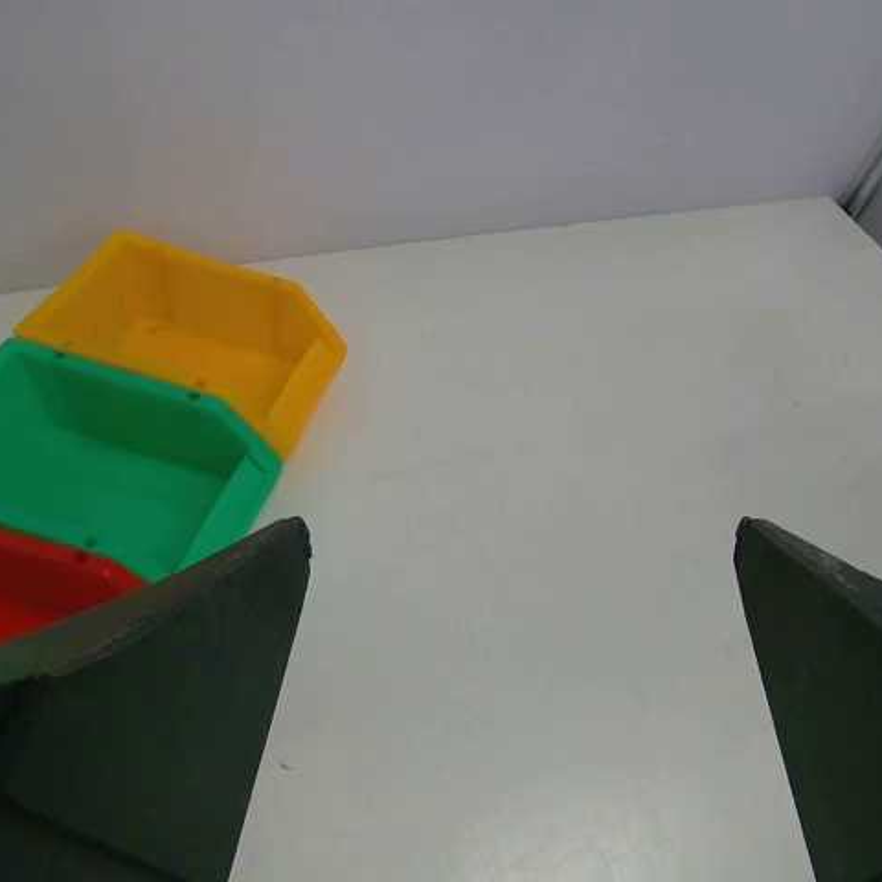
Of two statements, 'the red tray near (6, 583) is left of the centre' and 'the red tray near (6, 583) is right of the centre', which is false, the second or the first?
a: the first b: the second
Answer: b
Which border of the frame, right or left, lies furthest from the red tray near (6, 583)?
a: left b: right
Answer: b
